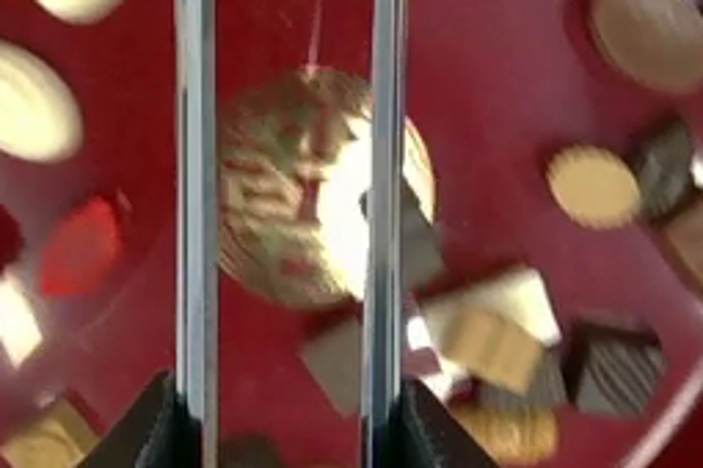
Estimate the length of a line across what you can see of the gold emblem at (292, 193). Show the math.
Actual size ≈ 6.9 cm
Endpoints: (288, 304), (297, 73)
Size in the image = √((297 - 288)² + (304 - 73)²) = 231 px
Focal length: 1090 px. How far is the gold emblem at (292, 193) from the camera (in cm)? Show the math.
Depth = focal length × actual size / size in the image = 1090 × 6.9 / 231 = 32.6 cm
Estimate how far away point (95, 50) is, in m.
0.305
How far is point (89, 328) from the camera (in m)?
0.328
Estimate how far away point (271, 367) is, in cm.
33.3
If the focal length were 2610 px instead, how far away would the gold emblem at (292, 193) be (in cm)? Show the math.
Depth = focal length × actual size / size in the image = 2610 × 6.9 / 231 = 78.0 cm
